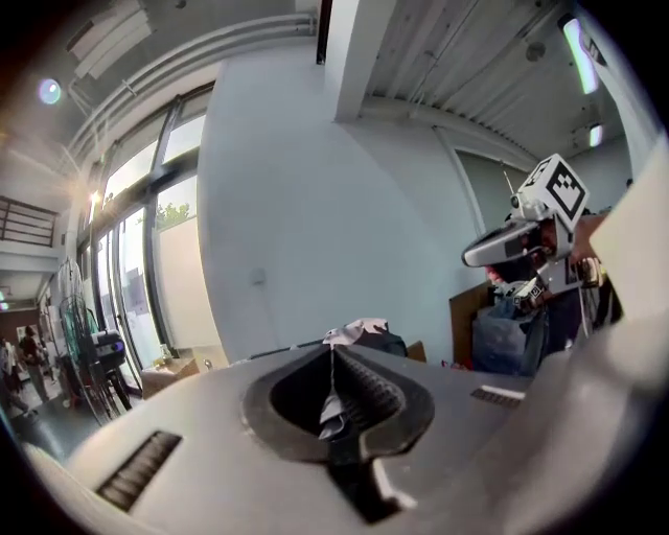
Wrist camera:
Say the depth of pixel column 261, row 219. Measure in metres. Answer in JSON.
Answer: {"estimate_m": 0.950}
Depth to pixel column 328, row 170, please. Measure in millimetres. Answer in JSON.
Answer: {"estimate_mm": 1022}
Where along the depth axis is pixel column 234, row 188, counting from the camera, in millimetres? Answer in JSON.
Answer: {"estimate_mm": 929}
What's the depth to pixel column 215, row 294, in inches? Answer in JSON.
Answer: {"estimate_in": 34.9}
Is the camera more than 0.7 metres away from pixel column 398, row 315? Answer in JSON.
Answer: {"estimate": true}
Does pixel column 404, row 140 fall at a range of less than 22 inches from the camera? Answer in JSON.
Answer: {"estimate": false}
